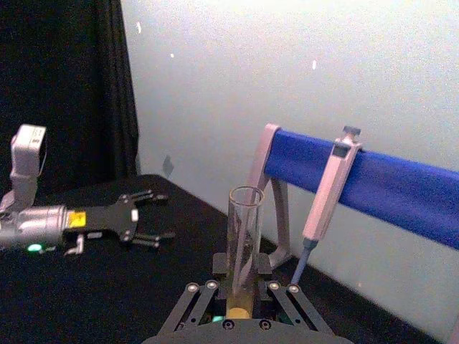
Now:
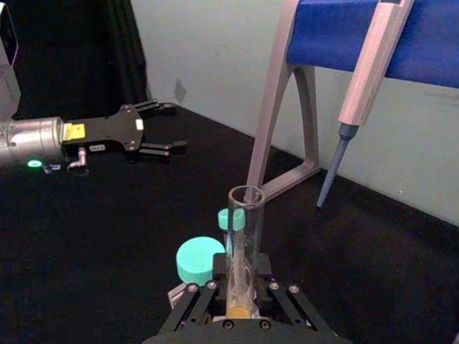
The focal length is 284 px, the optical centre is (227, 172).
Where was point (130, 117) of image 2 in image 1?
[127, 207]
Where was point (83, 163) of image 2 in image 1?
[81, 251]
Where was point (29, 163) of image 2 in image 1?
[29, 248]
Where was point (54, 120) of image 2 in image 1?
[61, 208]
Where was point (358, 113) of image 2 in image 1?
[318, 229]
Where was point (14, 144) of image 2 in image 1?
[21, 230]
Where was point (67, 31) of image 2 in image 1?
[72, 105]
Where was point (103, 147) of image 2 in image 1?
[100, 235]
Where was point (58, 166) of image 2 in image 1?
[53, 248]
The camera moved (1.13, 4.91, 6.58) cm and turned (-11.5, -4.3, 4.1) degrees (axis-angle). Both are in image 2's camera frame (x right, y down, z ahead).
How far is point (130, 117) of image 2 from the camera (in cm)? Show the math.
Match in image 1: (127, 207)
Lens distortion: small
Corrected for the turn = (127, 207) rotated by (11.5, 4.3, -4.1) degrees = (152, 156)
Disparity in y = 156 - 117 = 39 px
Pixels from centre = 156 - 172 = -16 px
Depth = (focal length * move down - pixels from centre * move ahead) / disparity = (284 * 4.91 - (-16) * 6.58) / 39 = (1394.44 - (-105.28)) / 39 = 1499.72 / 39 = 38.5 cm
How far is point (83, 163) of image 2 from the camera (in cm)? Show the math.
Match in image 1: (81, 251)
Lens distortion: small
Corrected for the turn = (81, 251) rotated by (11.5, 4.3, -4.1) degrees = (115, 199)
Disparity in y = 199 - 163 = 36 px
Pixels from centre = 199 - 172 = 27 px
Depth = (focal length * move down - pixels from centre * move ahead) / disparity = (284 * 4.91 - 27 * 6.58) / 36 = (1394.44 - 177.66) / 36 = 1216.78 / 36 = 33.8 cm
